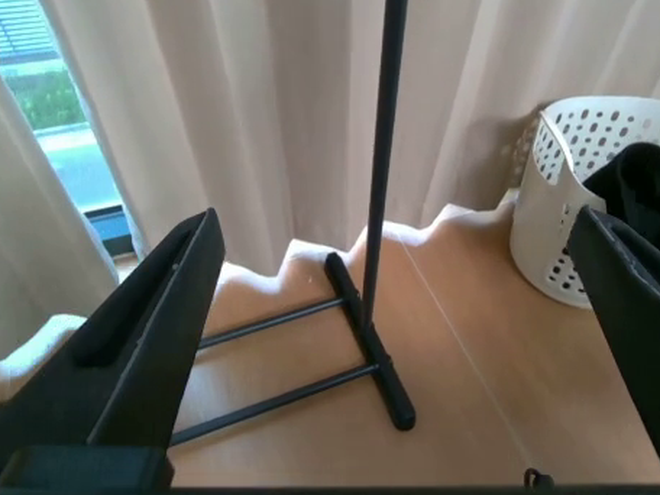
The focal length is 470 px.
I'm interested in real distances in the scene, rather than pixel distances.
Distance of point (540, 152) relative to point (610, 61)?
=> Around 0.259 metres.
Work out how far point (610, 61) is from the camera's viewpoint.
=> It's 0.920 metres away.
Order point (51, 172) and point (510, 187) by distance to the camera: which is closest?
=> Point (51, 172) is in front.
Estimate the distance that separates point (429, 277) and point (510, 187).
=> Straight line: 0.287 metres.
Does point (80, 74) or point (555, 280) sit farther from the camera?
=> Point (555, 280), I'd say.
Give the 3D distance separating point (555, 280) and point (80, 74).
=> It comes to 0.893 metres.
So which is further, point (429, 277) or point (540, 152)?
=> Farther: point (429, 277)
